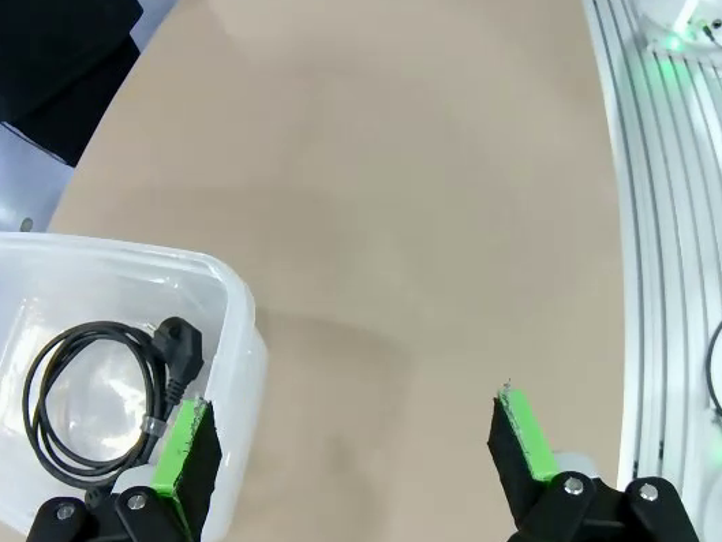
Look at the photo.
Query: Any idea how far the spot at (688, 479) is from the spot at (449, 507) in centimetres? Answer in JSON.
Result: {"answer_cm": 30.6}
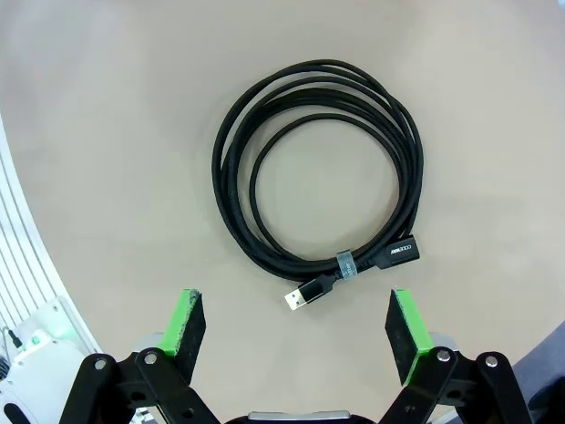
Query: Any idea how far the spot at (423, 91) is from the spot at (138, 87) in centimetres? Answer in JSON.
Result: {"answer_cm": 23.3}
